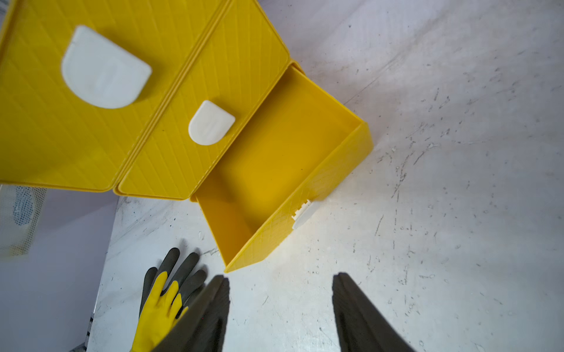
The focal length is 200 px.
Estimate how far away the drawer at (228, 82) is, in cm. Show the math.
True size ≈ 18.4 cm
Edges: (159, 197), (267, 19)
Size in pixels = √((267 - 159)² + (197 - 19)²) = 208 px
Distance from the camera = focal length · true size / size in pixels = 200 · 18.4 / 208 = 17.7 cm
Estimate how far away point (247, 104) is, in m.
0.193
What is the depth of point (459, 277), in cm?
15.6
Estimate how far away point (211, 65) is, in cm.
15.1
